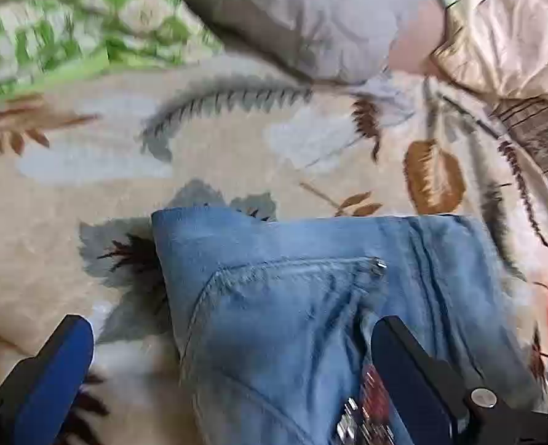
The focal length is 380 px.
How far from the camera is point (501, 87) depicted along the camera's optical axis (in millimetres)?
651

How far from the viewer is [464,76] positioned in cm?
65.5

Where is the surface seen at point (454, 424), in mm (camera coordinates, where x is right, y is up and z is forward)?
(41, -44, 68)

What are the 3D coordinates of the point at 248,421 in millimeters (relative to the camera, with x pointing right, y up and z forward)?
(-9, -84, 143)

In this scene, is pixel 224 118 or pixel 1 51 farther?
pixel 224 118

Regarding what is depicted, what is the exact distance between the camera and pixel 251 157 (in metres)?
0.323

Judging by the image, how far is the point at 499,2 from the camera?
58.1cm

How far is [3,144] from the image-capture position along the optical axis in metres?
0.225

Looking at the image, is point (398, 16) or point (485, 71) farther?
point (485, 71)

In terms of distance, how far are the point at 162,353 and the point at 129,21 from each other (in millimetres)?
318

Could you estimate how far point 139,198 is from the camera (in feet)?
0.825

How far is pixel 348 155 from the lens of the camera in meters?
0.380

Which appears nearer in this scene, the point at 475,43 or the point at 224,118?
the point at 224,118

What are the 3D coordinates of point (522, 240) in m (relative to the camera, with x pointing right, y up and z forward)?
(0.351, -0.025, 0.446)

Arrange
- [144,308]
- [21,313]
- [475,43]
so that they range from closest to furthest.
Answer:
1. [21,313]
2. [144,308]
3. [475,43]

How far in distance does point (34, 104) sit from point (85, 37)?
9.1 centimetres

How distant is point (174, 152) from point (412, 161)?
28.5 centimetres

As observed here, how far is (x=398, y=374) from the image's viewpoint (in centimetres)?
9.7

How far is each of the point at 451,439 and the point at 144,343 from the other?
169 millimetres

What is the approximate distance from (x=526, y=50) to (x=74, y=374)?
86.4 cm

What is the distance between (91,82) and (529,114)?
30.99 inches

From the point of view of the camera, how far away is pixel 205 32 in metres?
0.379

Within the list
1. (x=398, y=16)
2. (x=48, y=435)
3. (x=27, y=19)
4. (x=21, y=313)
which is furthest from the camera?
(x=398, y=16)
